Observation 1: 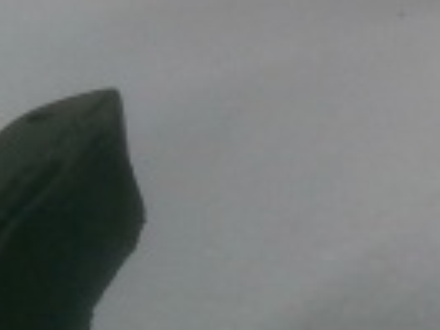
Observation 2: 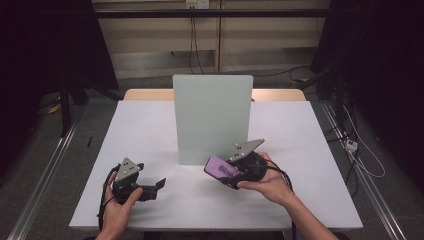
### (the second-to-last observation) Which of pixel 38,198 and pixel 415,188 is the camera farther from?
pixel 415,188

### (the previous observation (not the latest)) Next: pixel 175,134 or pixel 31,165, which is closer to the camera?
pixel 31,165

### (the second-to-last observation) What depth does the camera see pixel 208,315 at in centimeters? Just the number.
14.5

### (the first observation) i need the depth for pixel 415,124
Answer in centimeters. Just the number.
16.2

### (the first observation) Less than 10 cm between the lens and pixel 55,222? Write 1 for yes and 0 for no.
1

